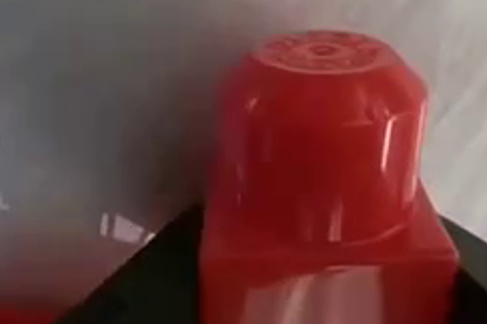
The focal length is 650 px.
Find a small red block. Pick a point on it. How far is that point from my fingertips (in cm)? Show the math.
Where the fingertips would meet: at (305, 247), depth ≈ 10.9 cm
Small red block: at (317, 277), depth ≈ 7.7 cm
Ahead = object depth - fingertip depth = 7.7 - 10.9 = -3.2 cm
Right of the fingertips ≈ -0.2 cm
Down from the fingertips ≈ -0.2 cm
Straight-line distance = sqrt(ahead^2 + right^2 + down^2) = sqrt((-3.2)^2 + (-0.2)^2 + (-0.2)^2) = 3.2 cm
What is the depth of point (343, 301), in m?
0.079
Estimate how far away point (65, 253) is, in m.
0.110
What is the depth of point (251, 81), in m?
0.081
